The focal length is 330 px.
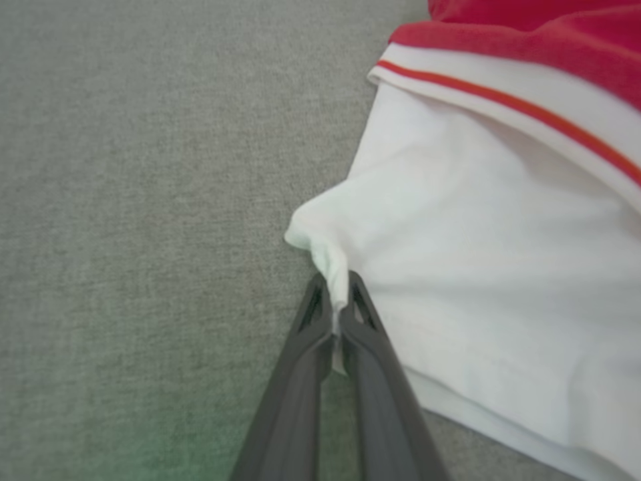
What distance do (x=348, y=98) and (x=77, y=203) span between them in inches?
4.24

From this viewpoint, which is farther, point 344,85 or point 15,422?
point 344,85

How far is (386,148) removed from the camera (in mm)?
122

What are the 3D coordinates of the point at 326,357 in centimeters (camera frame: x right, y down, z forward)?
(0.1, 2.8, 7.6)

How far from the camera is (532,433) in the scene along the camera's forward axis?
8.1 cm

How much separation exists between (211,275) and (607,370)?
0.384ft

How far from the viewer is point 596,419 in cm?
8.0

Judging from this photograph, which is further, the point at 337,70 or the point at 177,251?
the point at 337,70

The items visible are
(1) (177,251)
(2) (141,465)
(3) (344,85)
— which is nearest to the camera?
(2) (141,465)

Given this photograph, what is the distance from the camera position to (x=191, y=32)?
0.528 feet

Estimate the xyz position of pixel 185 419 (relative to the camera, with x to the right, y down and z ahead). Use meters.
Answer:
(-0.034, 0.046, 0.082)

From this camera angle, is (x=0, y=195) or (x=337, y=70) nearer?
(x=0, y=195)

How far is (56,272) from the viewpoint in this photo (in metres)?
0.10

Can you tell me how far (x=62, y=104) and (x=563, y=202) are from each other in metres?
0.19

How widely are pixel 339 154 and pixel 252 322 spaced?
0.07m

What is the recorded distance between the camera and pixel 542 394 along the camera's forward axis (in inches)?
3.29

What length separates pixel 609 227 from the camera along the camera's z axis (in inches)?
3.82

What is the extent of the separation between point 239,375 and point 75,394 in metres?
0.04

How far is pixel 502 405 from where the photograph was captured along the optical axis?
0.272 ft

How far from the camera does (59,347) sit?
3.45 inches

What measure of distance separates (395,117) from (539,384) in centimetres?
10.3

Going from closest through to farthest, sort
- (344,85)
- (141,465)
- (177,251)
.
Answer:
1. (141,465)
2. (177,251)
3. (344,85)

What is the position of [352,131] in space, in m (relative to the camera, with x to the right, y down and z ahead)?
(0.013, -0.042, 0.129)
